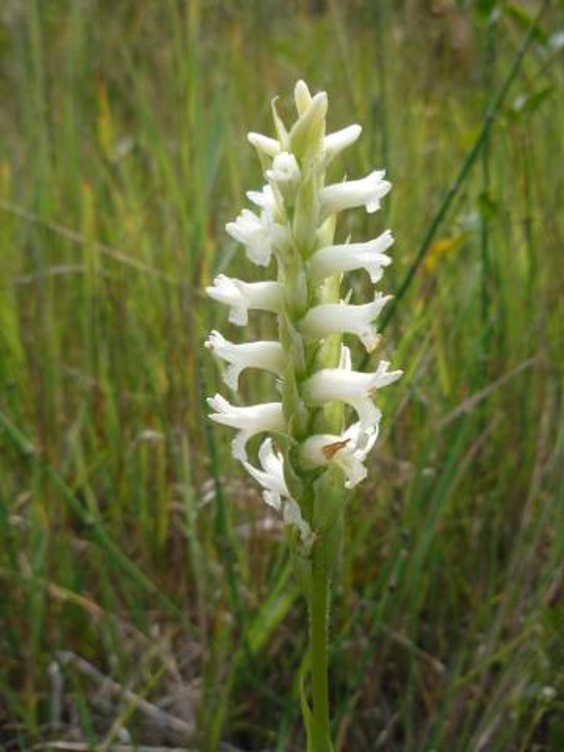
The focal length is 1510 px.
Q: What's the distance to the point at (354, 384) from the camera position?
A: ~21.3 centimetres
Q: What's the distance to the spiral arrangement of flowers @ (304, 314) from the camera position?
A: ~21.4 centimetres
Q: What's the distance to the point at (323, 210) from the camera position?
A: ~22.0 centimetres
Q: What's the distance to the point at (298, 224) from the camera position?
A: ~21.4 centimetres
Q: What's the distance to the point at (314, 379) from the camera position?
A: ~21.3 centimetres
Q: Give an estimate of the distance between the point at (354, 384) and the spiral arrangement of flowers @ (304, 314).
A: ~1.2 centimetres
